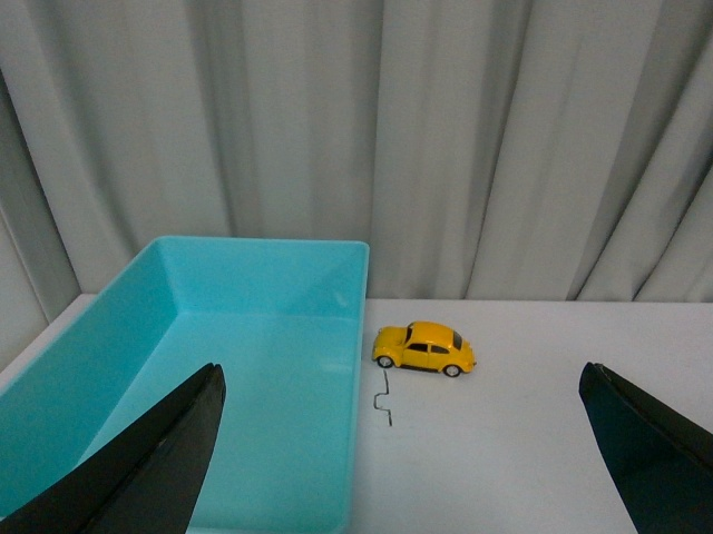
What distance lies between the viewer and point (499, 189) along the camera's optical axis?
481mm

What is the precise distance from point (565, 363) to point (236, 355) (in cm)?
35.9

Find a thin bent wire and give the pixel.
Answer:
[387, 392]

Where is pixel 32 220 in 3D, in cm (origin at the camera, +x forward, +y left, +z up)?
(50.3, 36.9, 6.0)

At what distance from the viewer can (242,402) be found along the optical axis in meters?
0.426

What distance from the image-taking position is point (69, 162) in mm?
474

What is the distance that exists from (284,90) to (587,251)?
39.9cm

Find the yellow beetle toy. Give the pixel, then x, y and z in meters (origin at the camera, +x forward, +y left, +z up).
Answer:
(425,348), at (0.451, -0.070, -0.076)

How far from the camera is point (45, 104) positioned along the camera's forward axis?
1.441ft

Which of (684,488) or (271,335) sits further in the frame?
(271,335)

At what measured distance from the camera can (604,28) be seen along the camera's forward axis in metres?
0.386

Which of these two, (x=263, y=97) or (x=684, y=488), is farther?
(x=263, y=97)

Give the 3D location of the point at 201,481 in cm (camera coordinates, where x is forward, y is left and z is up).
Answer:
(9.0, 3.1, -4.2)

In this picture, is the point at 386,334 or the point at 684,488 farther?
the point at 386,334

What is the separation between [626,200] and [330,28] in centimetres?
37.5

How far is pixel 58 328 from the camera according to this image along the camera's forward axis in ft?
1.734

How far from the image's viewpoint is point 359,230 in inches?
20.84

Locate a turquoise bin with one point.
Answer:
[347,367]

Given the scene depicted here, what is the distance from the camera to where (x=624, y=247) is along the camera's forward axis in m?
0.526

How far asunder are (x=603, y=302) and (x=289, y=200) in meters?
0.427
